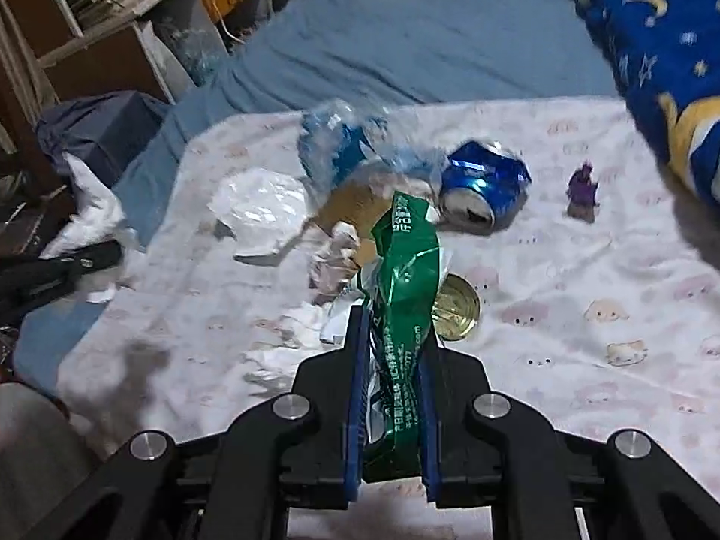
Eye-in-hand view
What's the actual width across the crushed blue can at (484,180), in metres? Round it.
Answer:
It measures about 0.08 metres.
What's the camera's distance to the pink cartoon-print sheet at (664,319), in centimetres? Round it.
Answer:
Roughly 31 centimetres.
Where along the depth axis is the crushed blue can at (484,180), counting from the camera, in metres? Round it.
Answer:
The depth is 0.43 metres.
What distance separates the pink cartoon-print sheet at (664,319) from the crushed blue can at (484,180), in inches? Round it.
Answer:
Just about 8 inches.
